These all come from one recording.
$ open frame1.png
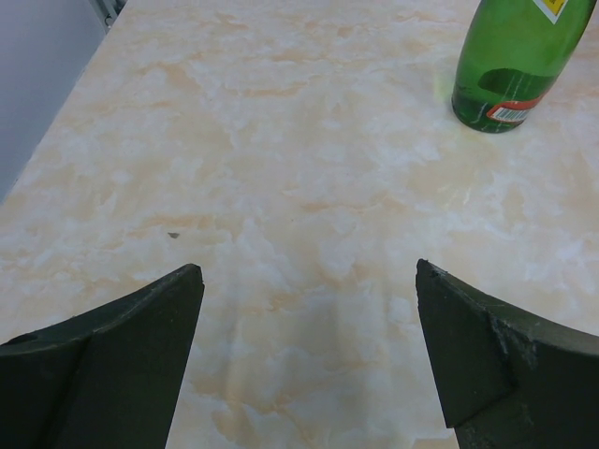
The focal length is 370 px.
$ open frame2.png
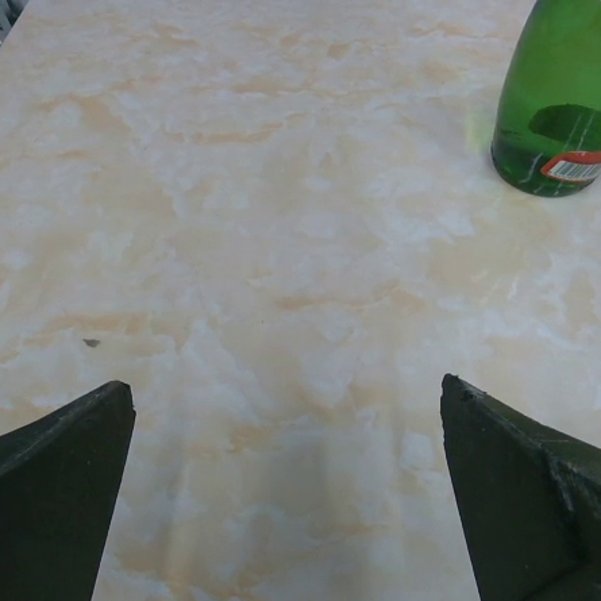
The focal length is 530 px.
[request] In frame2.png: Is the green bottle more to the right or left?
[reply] right
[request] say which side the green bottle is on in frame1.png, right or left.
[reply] right
